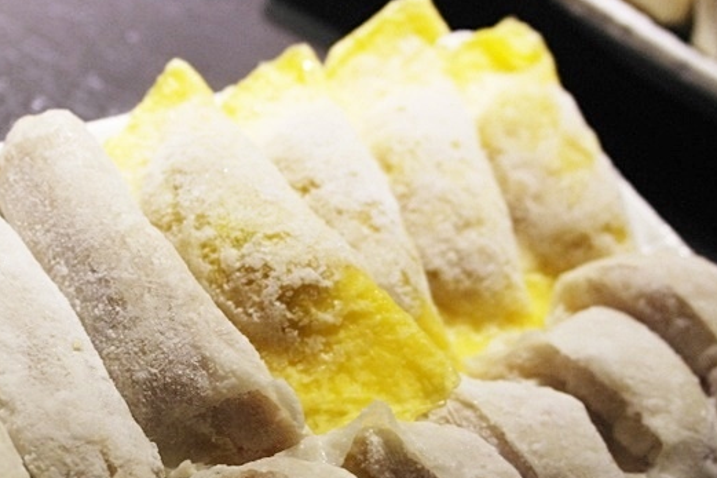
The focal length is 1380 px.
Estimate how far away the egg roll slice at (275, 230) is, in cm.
28.0
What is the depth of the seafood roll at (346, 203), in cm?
30.1
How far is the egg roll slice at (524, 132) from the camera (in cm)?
33.0
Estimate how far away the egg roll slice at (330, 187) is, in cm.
30.1
